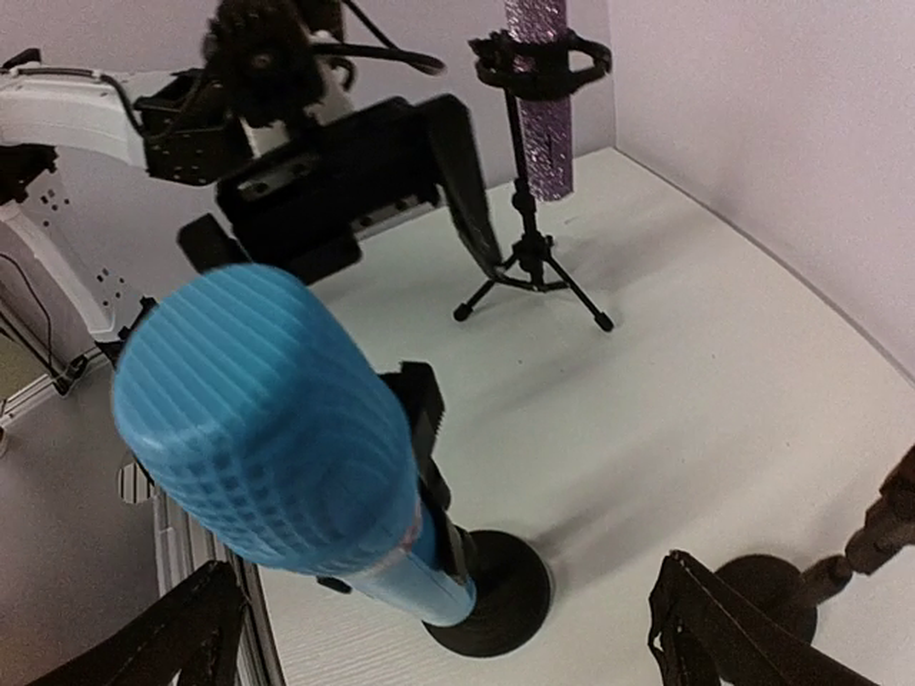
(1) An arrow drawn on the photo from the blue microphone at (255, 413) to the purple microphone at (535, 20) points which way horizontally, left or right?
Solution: right
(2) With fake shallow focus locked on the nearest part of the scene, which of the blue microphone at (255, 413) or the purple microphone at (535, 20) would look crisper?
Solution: the blue microphone
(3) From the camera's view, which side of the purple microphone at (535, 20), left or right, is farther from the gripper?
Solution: right
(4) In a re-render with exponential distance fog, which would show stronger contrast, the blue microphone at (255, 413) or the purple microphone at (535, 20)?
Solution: the blue microphone
